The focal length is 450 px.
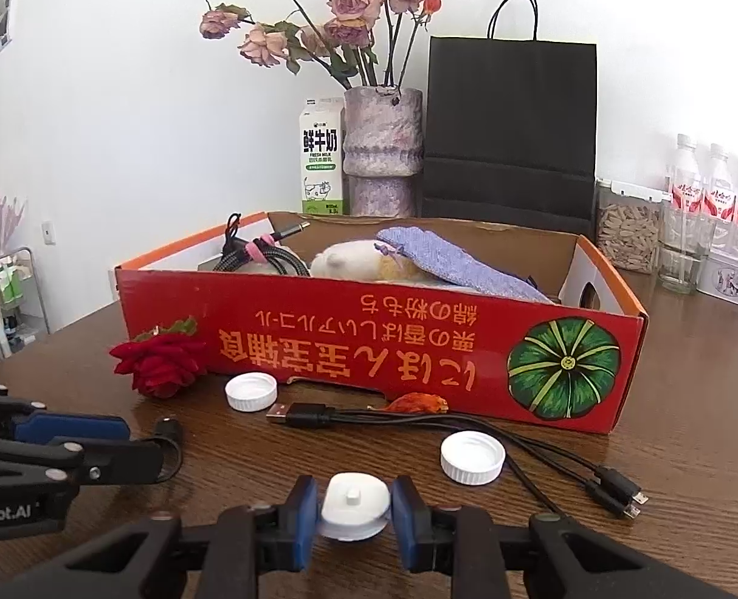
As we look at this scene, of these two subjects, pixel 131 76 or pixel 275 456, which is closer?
pixel 275 456

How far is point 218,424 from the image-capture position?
23.4 cm

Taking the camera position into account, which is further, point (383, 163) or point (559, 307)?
point (383, 163)

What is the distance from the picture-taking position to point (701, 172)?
54.8 cm

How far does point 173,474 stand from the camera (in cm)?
18.9

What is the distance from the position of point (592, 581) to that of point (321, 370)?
0.211 m

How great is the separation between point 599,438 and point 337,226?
0.329 meters

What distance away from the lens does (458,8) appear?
0.662 meters

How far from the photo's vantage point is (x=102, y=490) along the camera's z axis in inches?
6.99

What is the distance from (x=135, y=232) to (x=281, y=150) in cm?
53.3

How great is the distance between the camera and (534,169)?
1.977ft

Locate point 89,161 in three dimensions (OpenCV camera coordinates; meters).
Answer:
(-0.826, -0.457, 1.136)

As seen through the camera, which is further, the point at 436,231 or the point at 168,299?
the point at 436,231

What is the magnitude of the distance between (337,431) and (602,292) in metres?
0.203

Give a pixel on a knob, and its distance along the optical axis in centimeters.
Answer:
(354,506), 12.6 centimeters

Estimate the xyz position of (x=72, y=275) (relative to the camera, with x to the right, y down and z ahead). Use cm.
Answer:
(-101.6, -12.6, 132.7)

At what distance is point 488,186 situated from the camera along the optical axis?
0.638m

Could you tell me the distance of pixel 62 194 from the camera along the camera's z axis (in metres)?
1.232
